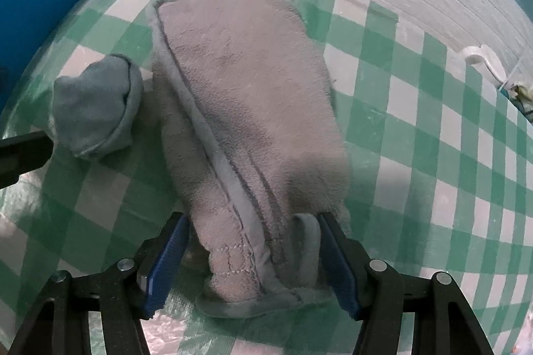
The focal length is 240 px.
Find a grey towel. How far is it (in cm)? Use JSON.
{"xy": [256, 159], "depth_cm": 11.0}
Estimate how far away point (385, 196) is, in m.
0.15
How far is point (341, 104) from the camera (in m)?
0.16
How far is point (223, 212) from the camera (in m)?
0.10
